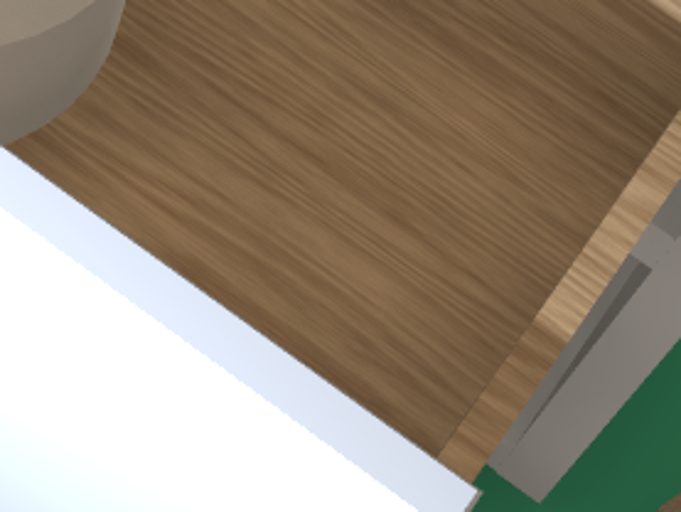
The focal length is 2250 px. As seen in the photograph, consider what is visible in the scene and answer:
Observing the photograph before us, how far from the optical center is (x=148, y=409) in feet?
1.38

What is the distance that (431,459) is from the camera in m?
0.40

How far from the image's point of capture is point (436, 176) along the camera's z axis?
56.6cm

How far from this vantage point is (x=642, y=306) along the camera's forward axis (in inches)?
23.85

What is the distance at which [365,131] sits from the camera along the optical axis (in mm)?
567

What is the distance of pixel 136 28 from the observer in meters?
0.56

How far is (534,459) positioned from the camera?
2.273 feet
